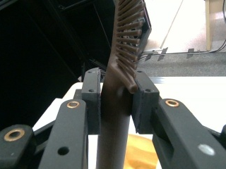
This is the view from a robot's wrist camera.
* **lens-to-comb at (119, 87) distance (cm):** 8
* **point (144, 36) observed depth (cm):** 177
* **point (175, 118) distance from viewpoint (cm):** 6
